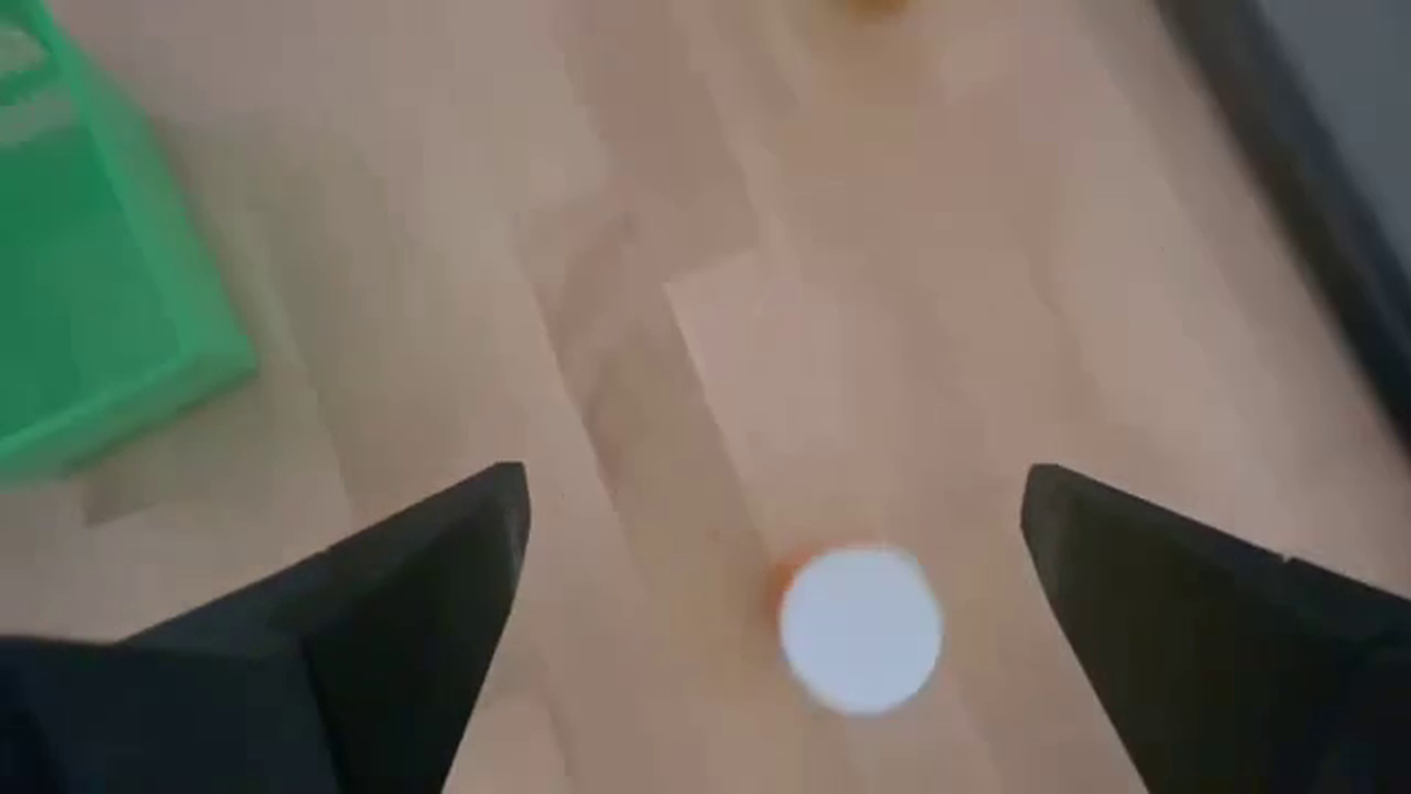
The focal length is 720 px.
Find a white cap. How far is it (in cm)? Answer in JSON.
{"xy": [860, 609], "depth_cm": 20.0}
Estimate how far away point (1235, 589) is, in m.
0.067
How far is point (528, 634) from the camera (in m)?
0.260
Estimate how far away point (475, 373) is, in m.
0.275
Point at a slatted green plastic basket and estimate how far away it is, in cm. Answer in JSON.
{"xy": [124, 342], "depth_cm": 27.6}
